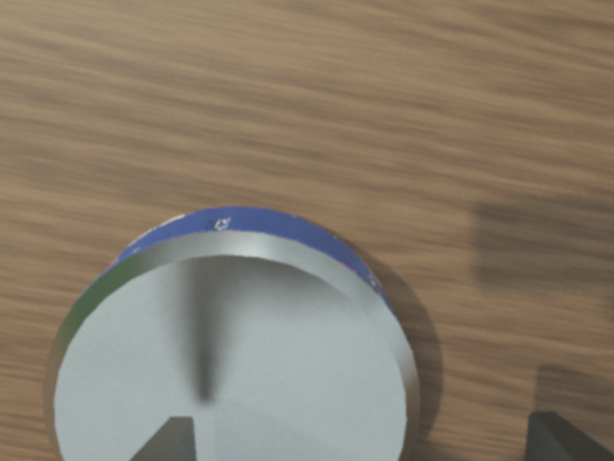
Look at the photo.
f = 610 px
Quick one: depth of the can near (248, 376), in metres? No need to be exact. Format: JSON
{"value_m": 0.13}
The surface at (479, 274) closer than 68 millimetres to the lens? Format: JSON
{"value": false}
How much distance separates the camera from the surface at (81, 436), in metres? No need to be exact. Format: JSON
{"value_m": 0.13}
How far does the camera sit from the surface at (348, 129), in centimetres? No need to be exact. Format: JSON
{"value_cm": 15}
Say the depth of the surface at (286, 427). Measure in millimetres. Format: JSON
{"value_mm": 133}
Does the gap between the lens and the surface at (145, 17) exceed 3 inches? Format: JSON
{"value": true}
